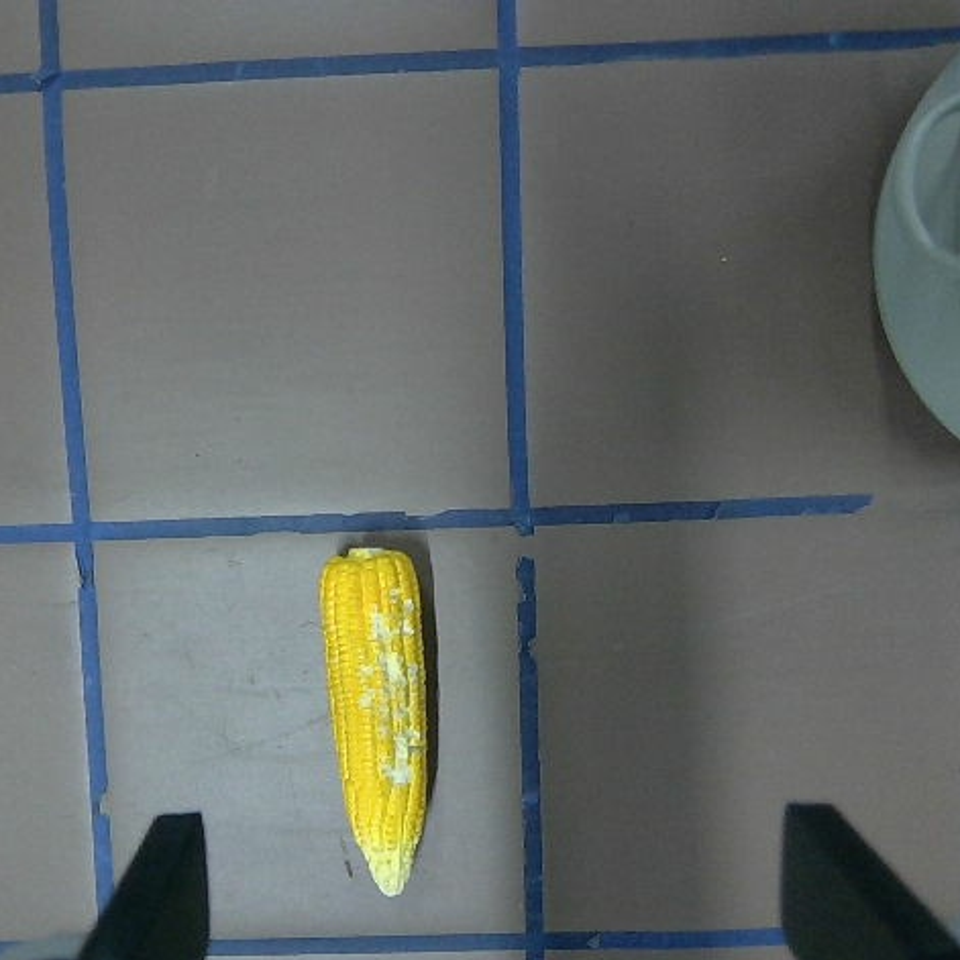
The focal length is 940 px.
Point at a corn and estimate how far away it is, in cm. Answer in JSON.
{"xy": [369, 585], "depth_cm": 47.5}
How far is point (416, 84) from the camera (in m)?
0.492
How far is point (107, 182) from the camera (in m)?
0.501
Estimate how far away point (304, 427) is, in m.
0.511
